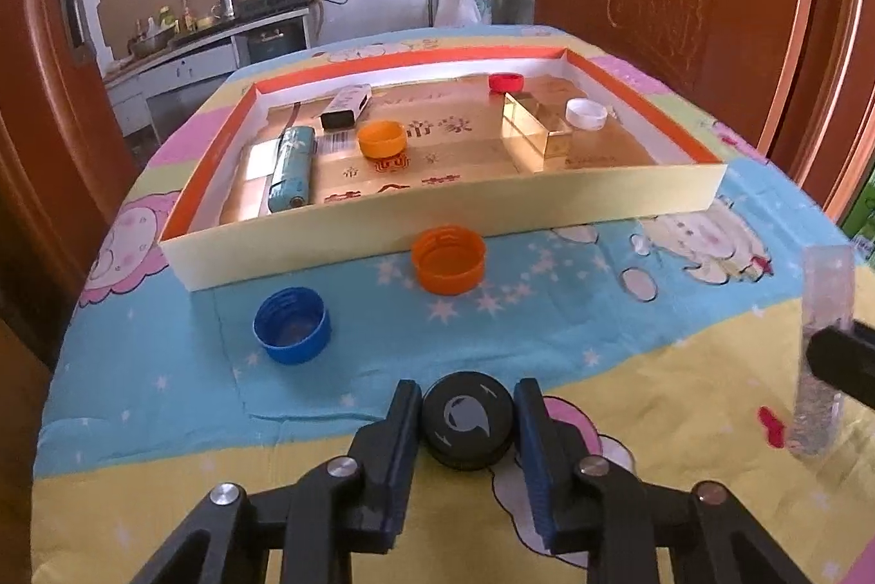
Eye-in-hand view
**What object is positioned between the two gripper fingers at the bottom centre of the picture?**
It is a round bottle cap.

**Tell me the width of the orange cap near (449, 260) in the real world.**
roughly 31 millimeters

**Tell me which of the blue cap near (291, 324) and the teal lighter near (291, 169) is more distant from the lens.**
the teal lighter

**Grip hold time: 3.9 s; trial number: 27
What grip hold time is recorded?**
The recorded grip hold time is 3.9 s.

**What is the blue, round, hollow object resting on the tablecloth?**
It is a plastic bottle cap.

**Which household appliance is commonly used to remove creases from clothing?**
An iron

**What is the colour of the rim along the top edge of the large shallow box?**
Orange-red

